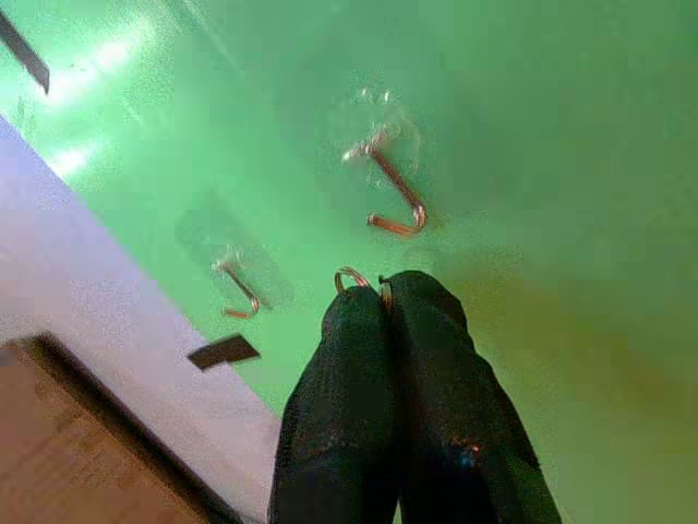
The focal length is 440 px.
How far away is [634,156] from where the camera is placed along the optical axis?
77 mm

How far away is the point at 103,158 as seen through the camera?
18.7 centimetres

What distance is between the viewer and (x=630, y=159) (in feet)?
0.255

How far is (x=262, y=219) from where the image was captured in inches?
5.71

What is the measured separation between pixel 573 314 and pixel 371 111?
0.065m

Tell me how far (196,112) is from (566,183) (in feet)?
0.340

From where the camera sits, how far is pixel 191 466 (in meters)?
0.654

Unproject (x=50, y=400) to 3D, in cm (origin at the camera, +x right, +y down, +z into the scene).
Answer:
(-39.3, 18.8, 58.1)

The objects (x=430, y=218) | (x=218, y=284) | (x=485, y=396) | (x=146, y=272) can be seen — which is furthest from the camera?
(x=146, y=272)

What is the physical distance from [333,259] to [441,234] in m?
0.040

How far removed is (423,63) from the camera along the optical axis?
3.44 inches

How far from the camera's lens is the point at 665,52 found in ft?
0.219

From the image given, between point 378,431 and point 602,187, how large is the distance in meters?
0.062

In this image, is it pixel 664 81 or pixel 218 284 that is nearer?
pixel 664 81

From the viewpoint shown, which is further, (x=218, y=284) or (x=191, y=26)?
(x=218, y=284)

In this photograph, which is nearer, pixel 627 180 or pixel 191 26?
pixel 627 180

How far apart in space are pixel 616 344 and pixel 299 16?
0.101 metres

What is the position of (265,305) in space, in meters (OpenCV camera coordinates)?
(-0.034, 0.019, 0.180)

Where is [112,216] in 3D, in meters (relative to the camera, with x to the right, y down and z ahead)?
(-0.116, -0.020, 0.217)

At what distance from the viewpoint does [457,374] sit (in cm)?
6.5

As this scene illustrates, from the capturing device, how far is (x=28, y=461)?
1.837 ft

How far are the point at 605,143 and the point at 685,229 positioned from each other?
21 mm

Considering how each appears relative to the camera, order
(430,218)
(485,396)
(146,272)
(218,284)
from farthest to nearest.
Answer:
(146,272) > (218,284) > (430,218) > (485,396)
